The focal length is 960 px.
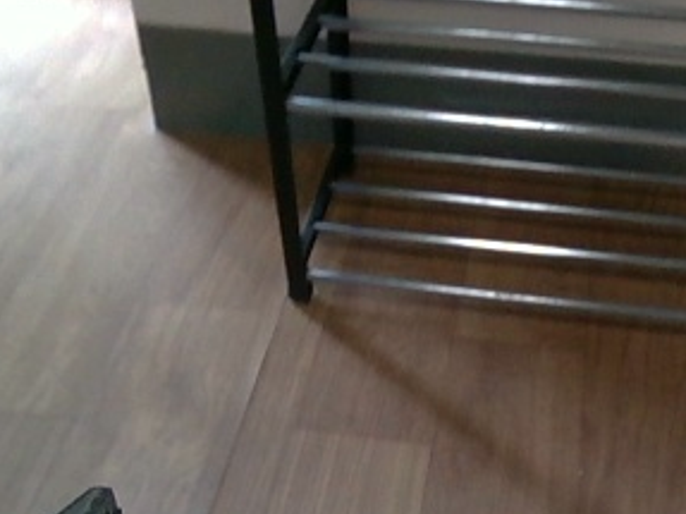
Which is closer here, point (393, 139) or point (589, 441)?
point (589, 441)

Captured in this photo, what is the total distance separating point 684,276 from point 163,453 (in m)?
0.461

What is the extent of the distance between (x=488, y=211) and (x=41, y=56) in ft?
1.878

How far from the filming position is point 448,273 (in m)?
0.830

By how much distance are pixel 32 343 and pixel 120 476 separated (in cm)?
16.5

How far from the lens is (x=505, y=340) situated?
76.4cm

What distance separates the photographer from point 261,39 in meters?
0.657

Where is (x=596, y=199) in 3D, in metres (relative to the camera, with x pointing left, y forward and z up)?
(-0.243, 0.899, 0.055)

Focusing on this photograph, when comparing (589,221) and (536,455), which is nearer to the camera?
(536,455)

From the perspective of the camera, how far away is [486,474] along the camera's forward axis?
667mm

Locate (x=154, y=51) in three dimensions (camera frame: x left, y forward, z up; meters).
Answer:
(0.185, 0.978, 0.203)

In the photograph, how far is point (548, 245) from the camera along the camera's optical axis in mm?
853

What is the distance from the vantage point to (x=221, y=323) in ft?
2.612

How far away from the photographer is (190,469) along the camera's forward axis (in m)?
0.687

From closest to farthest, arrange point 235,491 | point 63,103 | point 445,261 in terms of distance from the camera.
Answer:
1. point 235,491
2. point 445,261
3. point 63,103

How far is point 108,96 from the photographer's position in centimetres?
107.1

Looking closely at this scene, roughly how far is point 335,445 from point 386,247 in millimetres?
225
